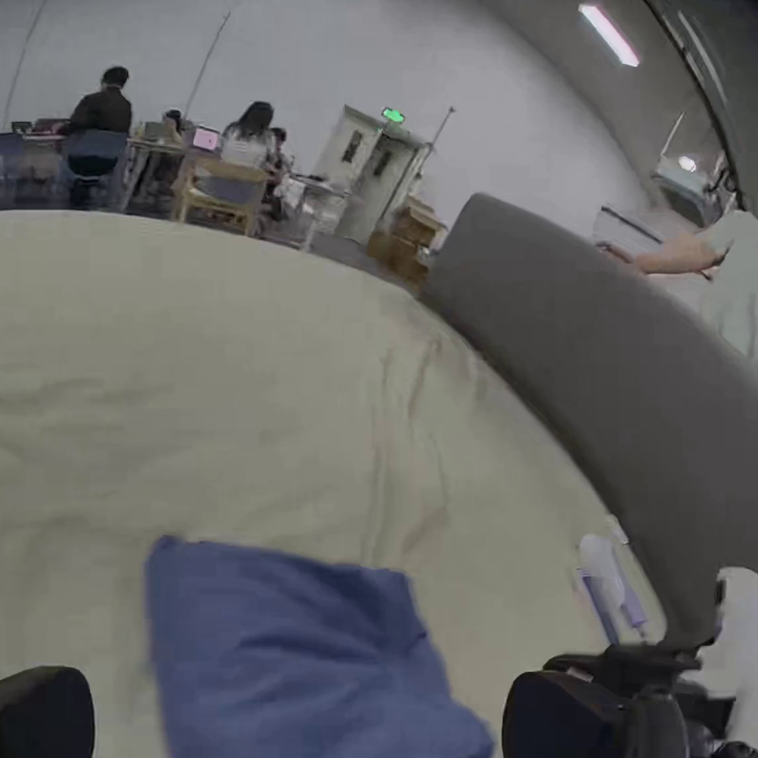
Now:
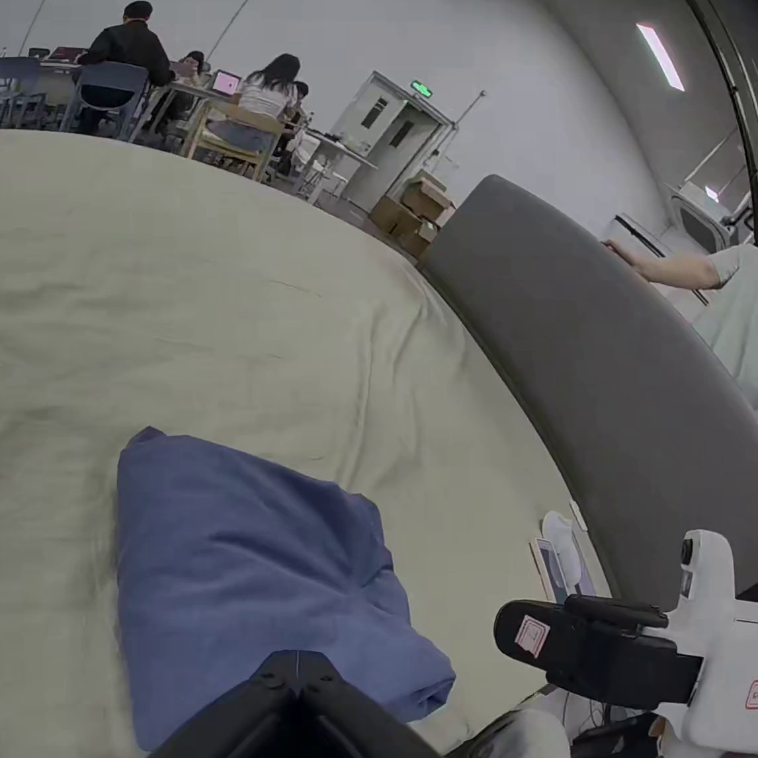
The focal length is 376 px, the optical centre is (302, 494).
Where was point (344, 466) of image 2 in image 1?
[369, 533]
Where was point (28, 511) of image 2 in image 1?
[63, 623]
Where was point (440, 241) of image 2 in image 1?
[438, 267]
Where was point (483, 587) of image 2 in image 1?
[524, 633]
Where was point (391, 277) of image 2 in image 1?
[395, 316]
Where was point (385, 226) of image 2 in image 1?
[382, 258]
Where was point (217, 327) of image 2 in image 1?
[228, 406]
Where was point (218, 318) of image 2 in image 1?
[227, 396]
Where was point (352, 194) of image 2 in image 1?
[345, 230]
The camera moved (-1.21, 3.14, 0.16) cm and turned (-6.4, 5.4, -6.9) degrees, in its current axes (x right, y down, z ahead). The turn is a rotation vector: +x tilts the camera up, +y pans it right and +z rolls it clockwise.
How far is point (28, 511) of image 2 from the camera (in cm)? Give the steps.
Same point in image 1: (63, 623)
Lens distortion: too large to triangulate
Estimated depth ≈ 19.9 cm
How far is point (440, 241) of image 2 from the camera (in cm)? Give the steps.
Same point in image 1: (438, 267)
Lens distortion: too large to triangulate
Estimated depth ≈ 115.3 cm
